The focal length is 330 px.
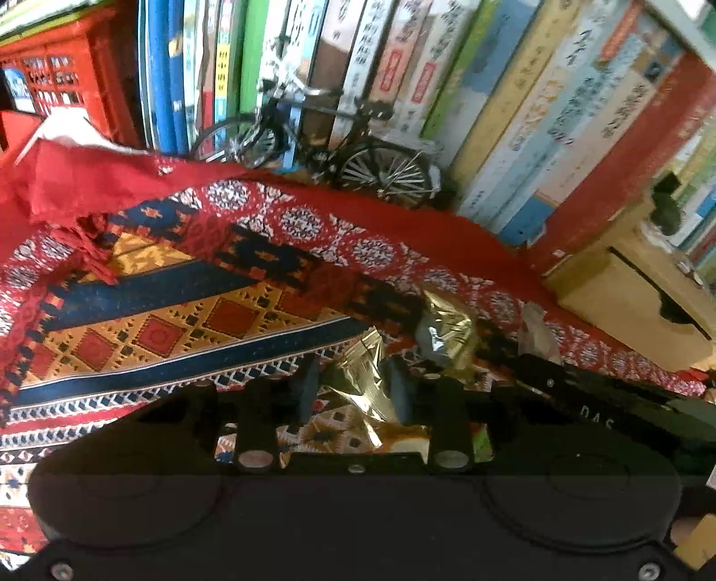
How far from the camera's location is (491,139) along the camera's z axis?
0.695ft

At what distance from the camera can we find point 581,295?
0.224m

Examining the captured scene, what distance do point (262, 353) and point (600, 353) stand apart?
0.914ft

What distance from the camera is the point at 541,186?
220 millimetres

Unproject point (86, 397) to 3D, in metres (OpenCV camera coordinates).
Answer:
(-0.154, 0.065, 0.137)

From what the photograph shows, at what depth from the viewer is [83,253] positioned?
0.560 feet

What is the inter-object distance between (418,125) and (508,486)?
0.216m

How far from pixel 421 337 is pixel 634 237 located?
184 millimetres

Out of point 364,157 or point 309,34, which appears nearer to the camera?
point 309,34

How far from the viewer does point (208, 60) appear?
163 millimetres

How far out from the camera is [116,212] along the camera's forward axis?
185 millimetres

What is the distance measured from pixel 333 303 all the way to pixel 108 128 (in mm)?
218

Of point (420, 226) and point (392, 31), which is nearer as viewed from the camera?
point (392, 31)

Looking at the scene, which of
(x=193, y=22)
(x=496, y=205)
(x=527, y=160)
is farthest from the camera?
(x=496, y=205)

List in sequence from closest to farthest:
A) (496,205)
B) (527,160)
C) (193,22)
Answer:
(193,22), (527,160), (496,205)

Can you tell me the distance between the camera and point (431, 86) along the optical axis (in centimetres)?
18.2

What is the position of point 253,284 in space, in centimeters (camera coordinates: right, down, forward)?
(-6.3, 0.0, 19.8)

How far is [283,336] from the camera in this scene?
0.188m

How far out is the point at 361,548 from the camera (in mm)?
38

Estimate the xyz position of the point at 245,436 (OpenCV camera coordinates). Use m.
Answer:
(-0.025, 0.035, 0.068)

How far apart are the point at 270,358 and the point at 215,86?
178 millimetres

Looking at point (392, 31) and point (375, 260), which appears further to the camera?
point (375, 260)

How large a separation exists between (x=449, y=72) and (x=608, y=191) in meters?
0.132
